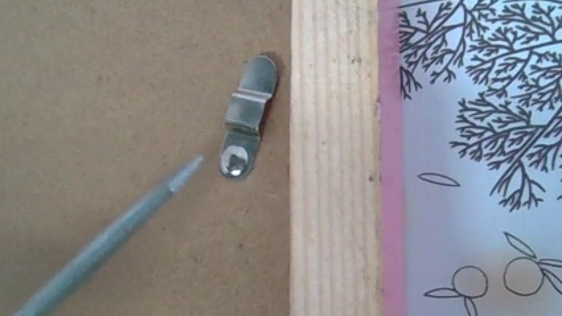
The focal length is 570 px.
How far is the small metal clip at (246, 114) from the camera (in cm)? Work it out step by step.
True span ~ 2.5 cm
Opposite edges: (229, 177), (263, 54)
Span in the image = sqrt((263 - 229)**2 + (177 - 54)**2) = 128 px
Depth = focal length * true span / span in the image = 570 * 2.5 / 128 = 11.1 cm
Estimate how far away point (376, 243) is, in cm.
8.8
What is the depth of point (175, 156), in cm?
11.3
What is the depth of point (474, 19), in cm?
10.7
